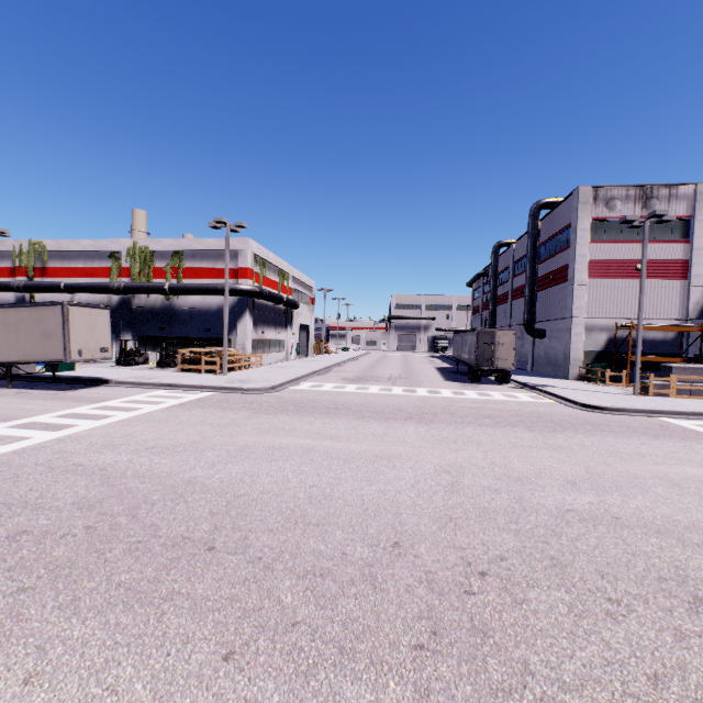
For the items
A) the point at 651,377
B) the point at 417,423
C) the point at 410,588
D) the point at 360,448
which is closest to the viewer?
the point at 410,588

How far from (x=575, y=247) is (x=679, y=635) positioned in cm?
2942

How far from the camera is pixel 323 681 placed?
9.95 feet

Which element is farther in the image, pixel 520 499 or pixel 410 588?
pixel 520 499

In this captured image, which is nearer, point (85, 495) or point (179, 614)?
point (179, 614)

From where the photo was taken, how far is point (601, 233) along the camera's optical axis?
27125 millimetres

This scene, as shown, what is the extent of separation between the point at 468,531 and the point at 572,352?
26.9 metres

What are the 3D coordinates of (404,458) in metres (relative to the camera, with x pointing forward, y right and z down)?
(8.82, 1.34, 2.69)

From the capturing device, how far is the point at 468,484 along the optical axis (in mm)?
7316

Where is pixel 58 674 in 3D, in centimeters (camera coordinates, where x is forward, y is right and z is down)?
(302, -251, 278)

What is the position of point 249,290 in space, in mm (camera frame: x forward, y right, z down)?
(29109, -8414, -5049)

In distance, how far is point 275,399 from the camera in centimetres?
1655

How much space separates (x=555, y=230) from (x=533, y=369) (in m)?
13.3

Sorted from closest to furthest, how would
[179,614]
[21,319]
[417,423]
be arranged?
[179,614], [417,423], [21,319]

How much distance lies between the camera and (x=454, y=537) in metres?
5.33

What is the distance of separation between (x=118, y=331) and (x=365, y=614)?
117ft

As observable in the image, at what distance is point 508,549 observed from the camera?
5.06 meters

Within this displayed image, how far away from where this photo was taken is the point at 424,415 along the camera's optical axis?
14.0 meters

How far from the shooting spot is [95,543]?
490cm

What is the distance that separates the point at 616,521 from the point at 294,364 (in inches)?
1206

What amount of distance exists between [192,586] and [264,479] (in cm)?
314

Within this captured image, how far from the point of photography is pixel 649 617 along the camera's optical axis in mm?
3867
